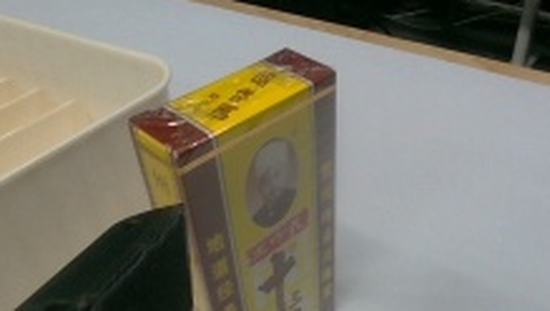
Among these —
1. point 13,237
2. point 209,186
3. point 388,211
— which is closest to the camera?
point 209,186

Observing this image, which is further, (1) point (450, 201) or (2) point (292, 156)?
(1) point (450, 201)

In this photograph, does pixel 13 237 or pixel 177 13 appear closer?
pixel 13 237

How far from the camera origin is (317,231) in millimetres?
200

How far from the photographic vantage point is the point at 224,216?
161mm

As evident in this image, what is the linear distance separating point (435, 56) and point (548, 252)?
0.761 ft

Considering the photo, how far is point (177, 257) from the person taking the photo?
0.09m

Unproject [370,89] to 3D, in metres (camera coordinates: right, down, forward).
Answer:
(0.071, -0.049, 0.404)

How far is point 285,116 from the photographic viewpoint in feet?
0.52

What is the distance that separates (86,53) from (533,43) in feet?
6.08

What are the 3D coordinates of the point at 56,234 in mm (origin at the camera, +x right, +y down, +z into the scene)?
(-79, 30, 210)

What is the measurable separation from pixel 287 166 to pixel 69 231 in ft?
0.31

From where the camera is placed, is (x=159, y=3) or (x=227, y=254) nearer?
(x=227, y=254)

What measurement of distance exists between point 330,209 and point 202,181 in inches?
2.54

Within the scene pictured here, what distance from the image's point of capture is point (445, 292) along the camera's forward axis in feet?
0.81

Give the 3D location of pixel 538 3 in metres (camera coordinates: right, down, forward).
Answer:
(0.781, -0.452, 1.580)

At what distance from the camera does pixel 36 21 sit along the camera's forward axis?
1.800 feet

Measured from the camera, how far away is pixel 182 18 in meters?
0.54

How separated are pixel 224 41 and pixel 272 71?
1.086 feet

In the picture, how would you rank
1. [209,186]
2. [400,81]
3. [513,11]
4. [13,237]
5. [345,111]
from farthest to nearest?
[513,11]
[400,81]
[345,111]
[13,237]
[209,186]

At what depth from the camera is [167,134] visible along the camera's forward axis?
0.480ft

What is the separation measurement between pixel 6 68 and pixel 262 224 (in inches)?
7.92

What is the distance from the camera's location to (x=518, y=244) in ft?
0.87
